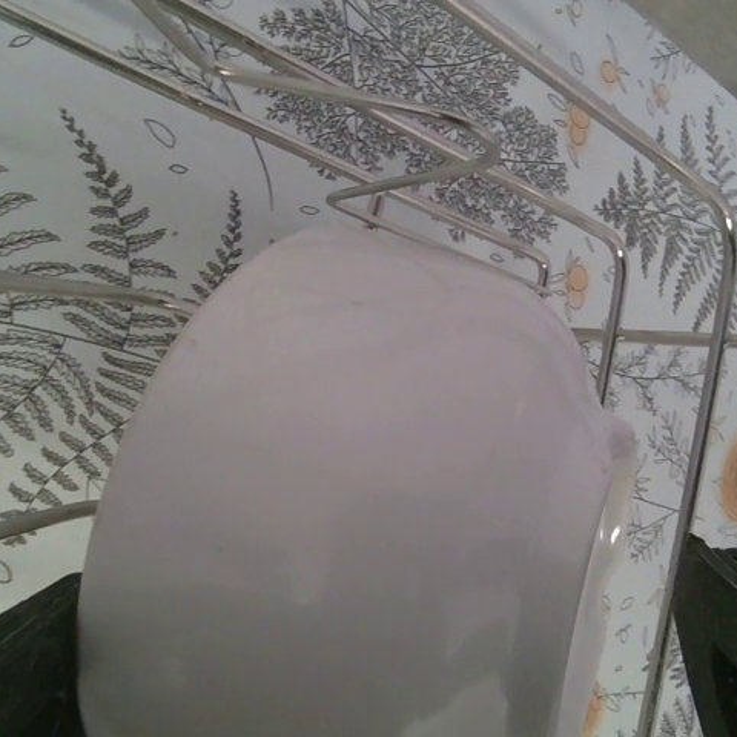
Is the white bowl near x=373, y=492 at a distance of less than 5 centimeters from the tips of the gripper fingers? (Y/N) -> Y
